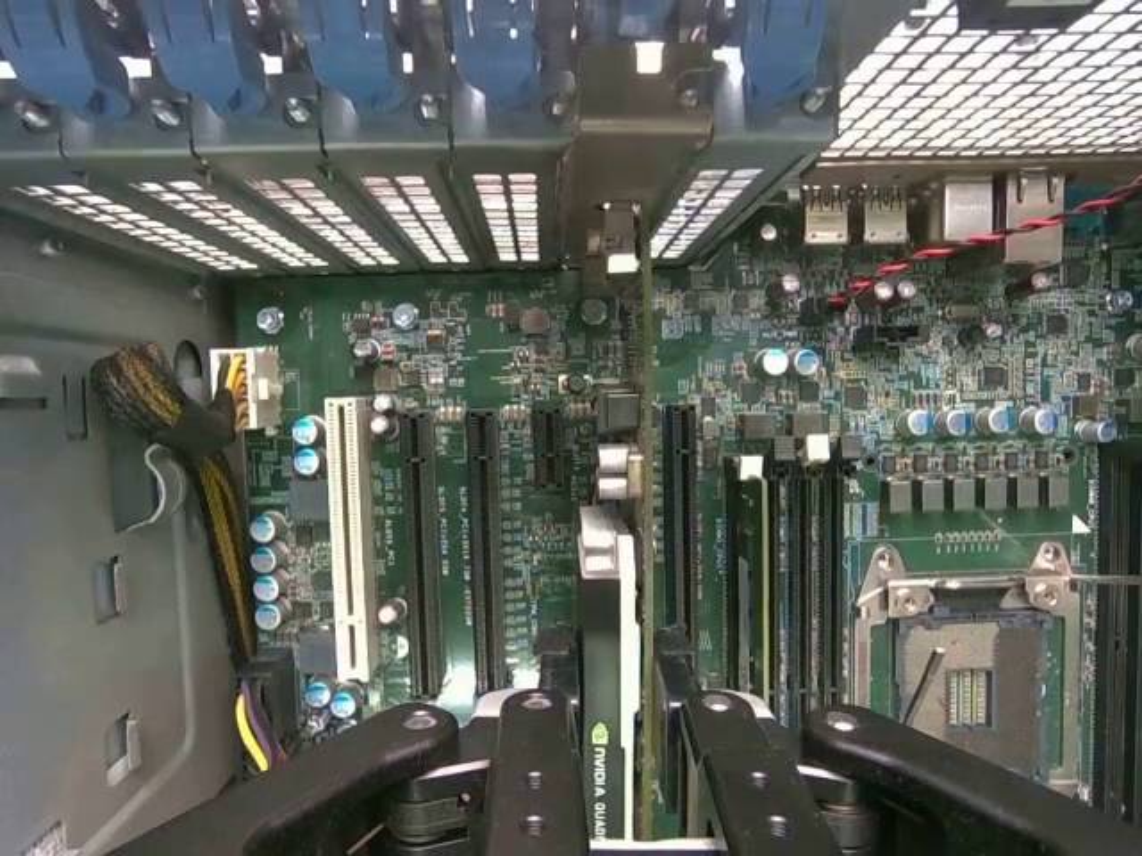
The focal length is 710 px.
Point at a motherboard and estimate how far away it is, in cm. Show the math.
Location: (859, 489)
Edge pixels: (246, 460), (1123, 509)
Size in the image = √((1123 − 246)² + (509 − 460)²) = 878 px
Actual size ≈ 28.2 cm
Distance from the camera = focal length × actual size ÷ size in the image = 710 × 28.2 ÷ 878 = 22.8 cm
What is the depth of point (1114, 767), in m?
0.232
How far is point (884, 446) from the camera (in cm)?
22.5
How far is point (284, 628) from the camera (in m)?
0.220
